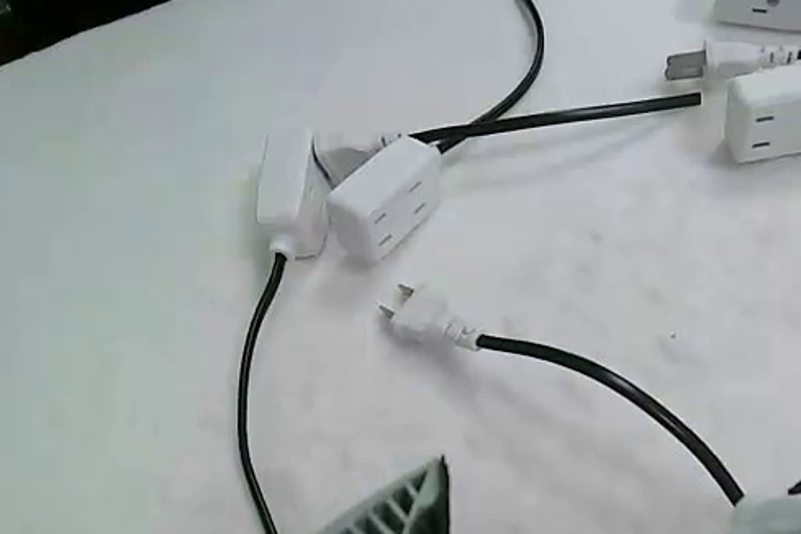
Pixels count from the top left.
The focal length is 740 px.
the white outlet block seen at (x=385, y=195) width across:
1.3 in
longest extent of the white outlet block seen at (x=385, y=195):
2.1 in
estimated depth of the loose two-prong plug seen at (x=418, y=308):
11.2 in
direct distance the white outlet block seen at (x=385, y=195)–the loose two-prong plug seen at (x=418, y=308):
1.9 in
